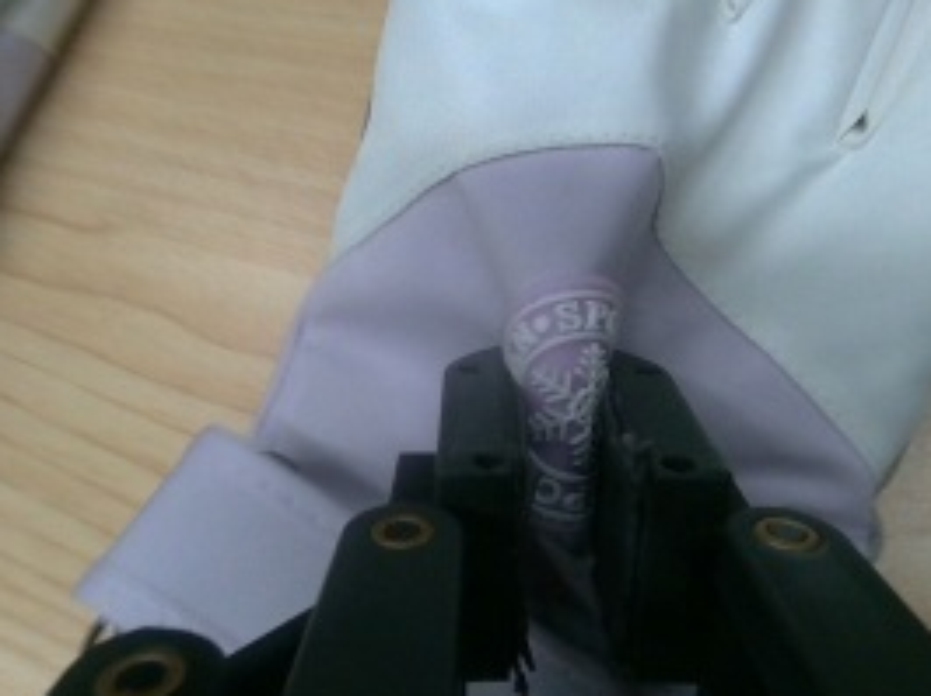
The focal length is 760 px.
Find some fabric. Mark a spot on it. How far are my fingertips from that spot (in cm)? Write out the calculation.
Where the fingertips would meet: pixel (534, 439), depth ≈ 11.2 cm
Fabric: pixel (694, 159), depth ≈ 10.3 cm
Forward = object depth - fingertip depth = 10.3 - 11.2 = -0.9 cm
Right of the fingertips ≈ 2.1 cm
Down from the fingertips ≈ -3.9 cm
Distance = √(forward² + right² + down²) = √((-0.9)² + 2.1² + (-3.9)²) = 4.5 cm
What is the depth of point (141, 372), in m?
0.155
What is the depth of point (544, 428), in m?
0.093
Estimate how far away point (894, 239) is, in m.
0.101
